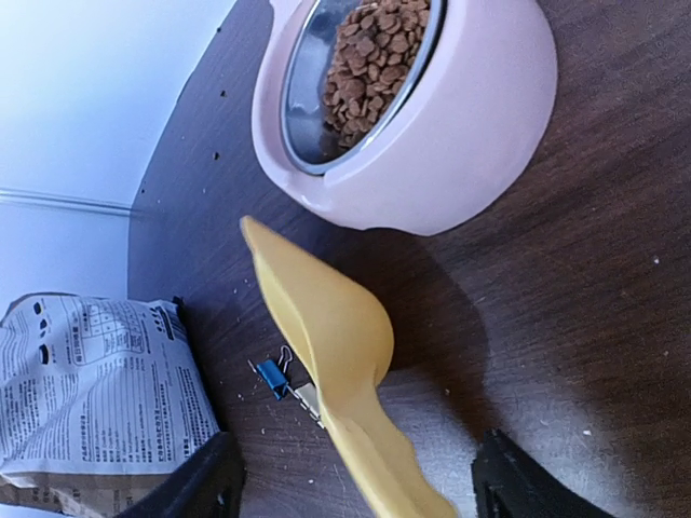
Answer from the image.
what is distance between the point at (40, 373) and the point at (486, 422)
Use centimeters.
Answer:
Estimated: 33.2 cm.
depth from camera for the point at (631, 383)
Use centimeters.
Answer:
9.2 cm.
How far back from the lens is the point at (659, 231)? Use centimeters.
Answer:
Looks like 9.0 cm.
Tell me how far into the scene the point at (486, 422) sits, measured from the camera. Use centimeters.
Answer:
The point at (486, 422) sits about 13.1 cm away.
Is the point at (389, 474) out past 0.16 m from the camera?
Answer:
Nope
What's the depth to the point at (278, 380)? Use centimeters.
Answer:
Estimated at 23.3 cm.
